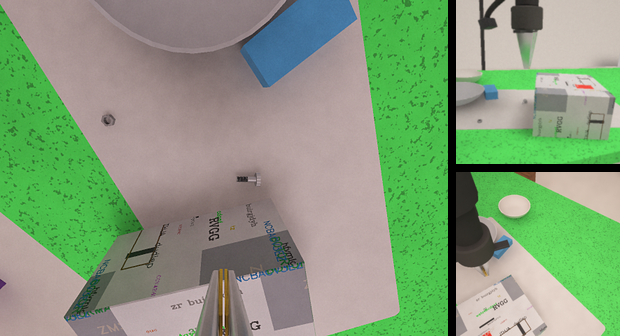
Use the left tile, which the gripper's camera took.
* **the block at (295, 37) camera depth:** 15.5 centimetres
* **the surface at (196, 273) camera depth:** 15.7 centimetres
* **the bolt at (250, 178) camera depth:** 20.8 centimetres
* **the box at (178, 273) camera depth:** 16.1 centimetres
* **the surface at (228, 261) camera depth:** 15.9 centimetres
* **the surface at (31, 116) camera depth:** 19.0 centimetres
